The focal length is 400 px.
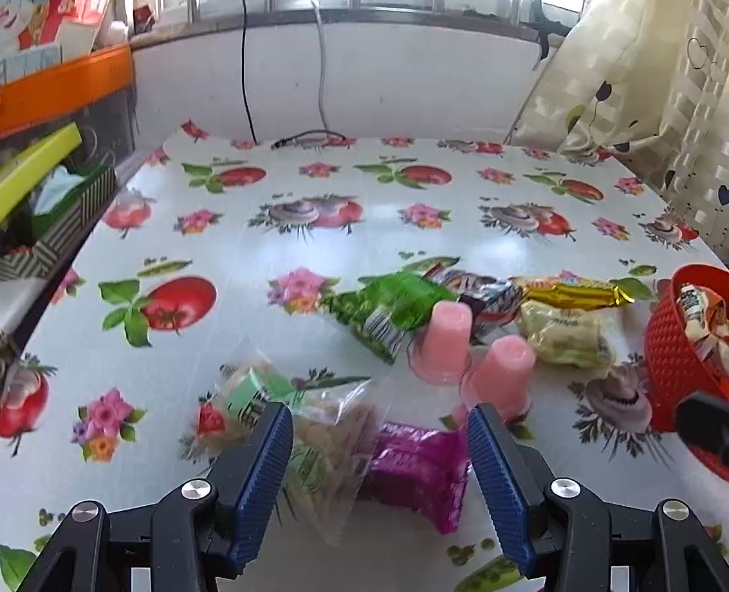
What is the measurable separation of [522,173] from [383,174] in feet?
0.695

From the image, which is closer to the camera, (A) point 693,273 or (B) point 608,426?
(B) point 608,426

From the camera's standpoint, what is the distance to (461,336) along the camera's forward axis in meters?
0.233

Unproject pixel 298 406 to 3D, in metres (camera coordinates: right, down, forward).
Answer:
(-0.029, 0.048, 0.168)

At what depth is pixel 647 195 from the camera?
48.8 centimetres

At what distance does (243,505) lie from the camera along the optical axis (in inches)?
2.79

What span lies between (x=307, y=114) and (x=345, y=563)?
0.660 metres

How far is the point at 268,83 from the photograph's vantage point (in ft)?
1.957

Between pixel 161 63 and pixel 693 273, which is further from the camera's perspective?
pixel 161 63

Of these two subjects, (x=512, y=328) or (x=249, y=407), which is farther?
(x=512, y=328)

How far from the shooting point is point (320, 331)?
0.916 feet

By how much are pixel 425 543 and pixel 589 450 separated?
0.392 feet

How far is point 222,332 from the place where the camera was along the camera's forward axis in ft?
0.904

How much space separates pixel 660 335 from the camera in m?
0.239

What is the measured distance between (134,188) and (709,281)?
64.6 centimetres

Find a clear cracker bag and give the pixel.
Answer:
[325,446]

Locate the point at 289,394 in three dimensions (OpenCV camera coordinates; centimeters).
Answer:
(-3.5, 4.6, 17.9)

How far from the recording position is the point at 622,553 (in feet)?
0.185

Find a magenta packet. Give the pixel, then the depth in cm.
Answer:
(421,472), 16.6 cm
